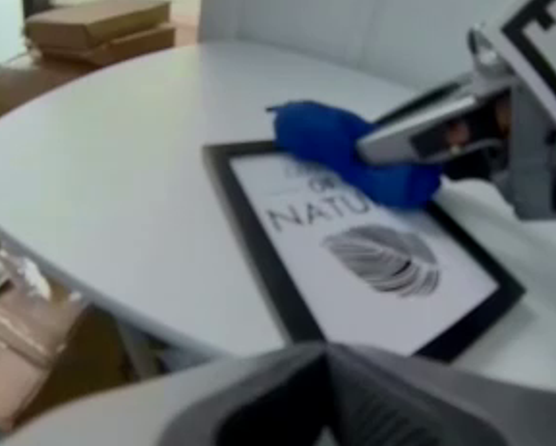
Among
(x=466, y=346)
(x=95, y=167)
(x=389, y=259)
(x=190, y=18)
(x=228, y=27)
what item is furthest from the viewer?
(x=190, y=18)

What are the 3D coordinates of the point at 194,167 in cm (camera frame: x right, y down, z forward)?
(-6.6, -4.3, 22.2)

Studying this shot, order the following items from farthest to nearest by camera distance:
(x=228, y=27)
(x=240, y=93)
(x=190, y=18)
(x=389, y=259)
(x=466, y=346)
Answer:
(x=190, y=18)
(x=228, y=27)
(x=240, y=93)
(x=389, y=259)
(x=466, y=346)

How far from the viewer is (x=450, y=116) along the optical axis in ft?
0.48

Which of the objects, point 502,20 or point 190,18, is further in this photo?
point 190,18

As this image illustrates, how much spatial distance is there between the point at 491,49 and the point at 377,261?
15.6 centimetres

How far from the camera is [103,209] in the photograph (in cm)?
17.7

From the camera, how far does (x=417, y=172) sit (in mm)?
187

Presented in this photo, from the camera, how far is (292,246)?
0.17 metres

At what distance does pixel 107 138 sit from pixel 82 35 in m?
0.35

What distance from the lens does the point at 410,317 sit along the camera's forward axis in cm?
14.1

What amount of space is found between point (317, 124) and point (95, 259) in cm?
17.3

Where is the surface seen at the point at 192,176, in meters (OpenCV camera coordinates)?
(-0.064, -0.034, 0.213)

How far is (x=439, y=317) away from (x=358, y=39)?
1.958 feet

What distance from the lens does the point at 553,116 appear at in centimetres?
10.1

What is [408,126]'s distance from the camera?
0.551 ft

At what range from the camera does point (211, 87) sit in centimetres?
34.8

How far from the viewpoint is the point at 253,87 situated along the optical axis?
1.214 feet

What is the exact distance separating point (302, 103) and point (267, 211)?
0.10 meters

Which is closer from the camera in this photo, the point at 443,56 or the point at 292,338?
the point at 292,338

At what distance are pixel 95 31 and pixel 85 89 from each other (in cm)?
22.0

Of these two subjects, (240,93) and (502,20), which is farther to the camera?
(240,93)

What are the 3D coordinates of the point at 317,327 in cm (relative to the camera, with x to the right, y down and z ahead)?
(1.8, 5.0, 13.4)
